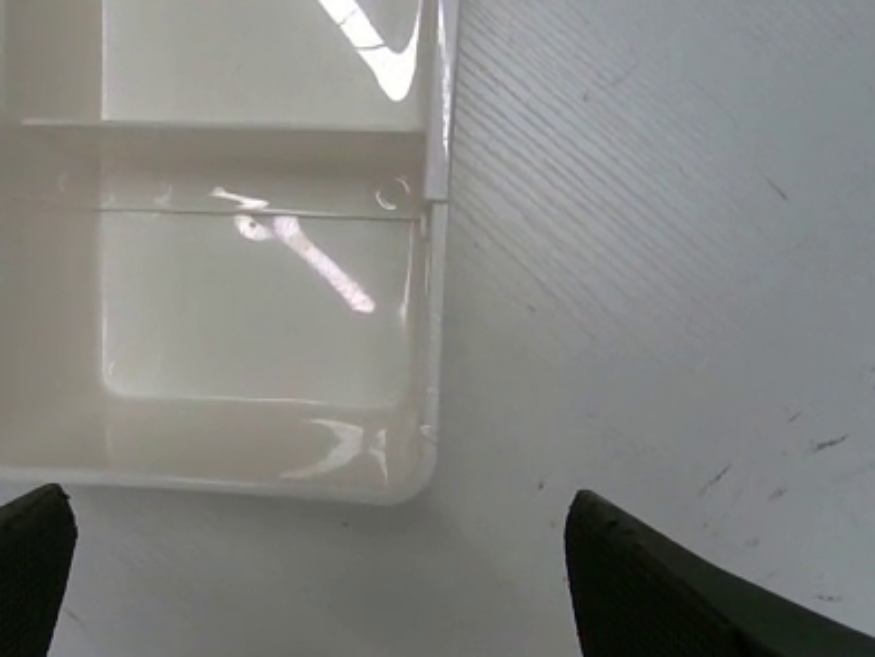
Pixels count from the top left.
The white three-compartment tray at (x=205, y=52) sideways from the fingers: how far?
2.0 inches to the left.

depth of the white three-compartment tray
Approximately 12.9 inches.

